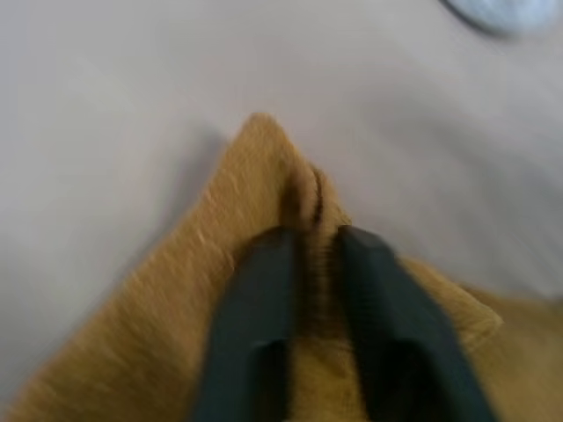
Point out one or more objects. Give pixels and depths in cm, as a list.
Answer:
- crumpled mustard sock (219, 264): 8.6 cm

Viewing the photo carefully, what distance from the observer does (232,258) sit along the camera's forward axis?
0.087 meters

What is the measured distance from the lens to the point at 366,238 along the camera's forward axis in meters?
0.083

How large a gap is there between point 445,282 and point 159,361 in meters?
0.084

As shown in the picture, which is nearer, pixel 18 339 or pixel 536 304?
pixel 18 339

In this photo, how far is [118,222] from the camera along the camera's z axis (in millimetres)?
95

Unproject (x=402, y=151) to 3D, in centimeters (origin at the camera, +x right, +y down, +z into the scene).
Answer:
(5.0, -2.6, 14.6)

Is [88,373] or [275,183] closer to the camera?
[88,373]

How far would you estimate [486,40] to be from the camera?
0.654 feet

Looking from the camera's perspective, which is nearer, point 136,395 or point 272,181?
point 136,395

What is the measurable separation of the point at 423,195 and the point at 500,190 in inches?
1.79

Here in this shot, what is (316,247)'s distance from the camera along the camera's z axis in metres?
0.093

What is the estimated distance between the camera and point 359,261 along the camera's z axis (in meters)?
0.076

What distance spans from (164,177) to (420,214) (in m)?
0.095

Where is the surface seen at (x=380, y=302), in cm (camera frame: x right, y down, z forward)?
(1.9, 1.7, 6.7)

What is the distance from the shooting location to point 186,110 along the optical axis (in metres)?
0.117

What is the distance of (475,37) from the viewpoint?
0.197 meters

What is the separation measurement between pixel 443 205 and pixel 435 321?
9.0 cm
